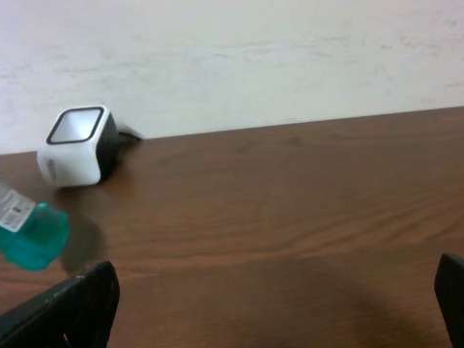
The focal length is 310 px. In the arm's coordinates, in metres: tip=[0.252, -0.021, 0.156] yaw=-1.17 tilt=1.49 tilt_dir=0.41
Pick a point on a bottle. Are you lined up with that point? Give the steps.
Bottle: pixel (20, 226)
Spot straight below the gripper: below the picture
Offset right in the picture: about -0.215 m
Offset up in the picture: about 0.134 m
Picture right, in the arm's axes = (cos(yaw), sin(yaw)) = (cos(-1.17), sin(-1.17)) = (0.390, -0.921)
Picture up, in the arm's axes = (-sin(yaw), cos(yaw)) = (0.921, 0.390)
Move = offset right * picture right + offset up * picture up = -0.215 * (0.390, -0.921) + 0.134 * (0.921, 0.390) = (0.040, 0.250) m
Target = tip + move = (0.252, -0.021) + (0.040, 0.250) = (0.292, 0.229) m
Length of the move = sqrt(0.040^2 + 0.250^2) = 0.253 m
Lined up (within 0.02 m)? 0.253 >= 0.02, so no
